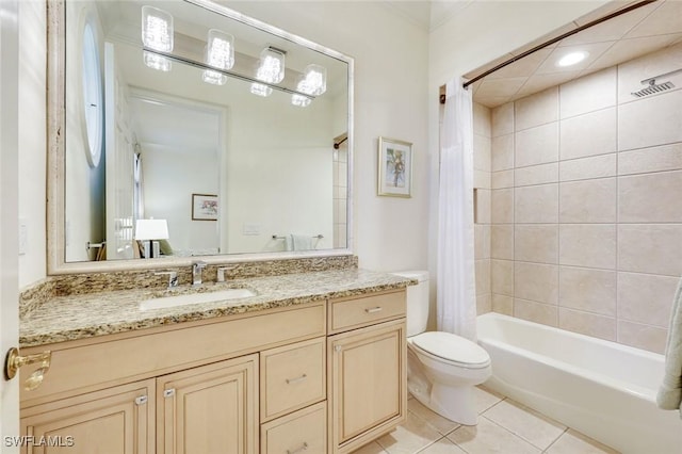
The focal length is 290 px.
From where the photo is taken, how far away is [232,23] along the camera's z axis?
1564 millimetres

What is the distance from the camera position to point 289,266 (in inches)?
65.8

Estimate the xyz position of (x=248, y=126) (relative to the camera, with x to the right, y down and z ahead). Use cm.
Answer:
(-52, -57, 163)

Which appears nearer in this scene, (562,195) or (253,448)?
(253,448)

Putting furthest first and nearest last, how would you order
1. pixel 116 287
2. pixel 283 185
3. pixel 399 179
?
pixel 399 179, pixel 283 185, pixel 116 287

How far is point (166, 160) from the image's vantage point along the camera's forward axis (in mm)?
1420

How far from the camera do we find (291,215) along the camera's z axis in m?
1.74

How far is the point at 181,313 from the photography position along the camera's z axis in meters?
0.92

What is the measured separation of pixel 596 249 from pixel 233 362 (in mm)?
2432

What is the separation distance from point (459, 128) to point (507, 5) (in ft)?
2.40

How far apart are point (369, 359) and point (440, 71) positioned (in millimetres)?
2084

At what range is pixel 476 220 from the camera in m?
2.55

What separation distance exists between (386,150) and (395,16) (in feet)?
3.26

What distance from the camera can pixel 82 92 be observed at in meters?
1.26

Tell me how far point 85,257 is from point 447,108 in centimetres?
227

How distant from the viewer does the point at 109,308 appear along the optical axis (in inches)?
38.7

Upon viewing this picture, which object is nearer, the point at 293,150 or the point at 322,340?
the point at 322,340

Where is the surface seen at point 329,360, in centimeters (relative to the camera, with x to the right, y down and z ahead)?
(-5, 58, 125)

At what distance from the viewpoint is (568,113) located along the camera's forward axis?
2.17 metres

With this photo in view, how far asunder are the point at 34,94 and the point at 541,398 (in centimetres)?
280

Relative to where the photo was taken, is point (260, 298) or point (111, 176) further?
point (111, 176)

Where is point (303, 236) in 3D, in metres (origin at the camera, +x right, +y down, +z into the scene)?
(-0.23, 0.06, 1.77)

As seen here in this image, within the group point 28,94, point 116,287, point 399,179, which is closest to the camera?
point 28,94
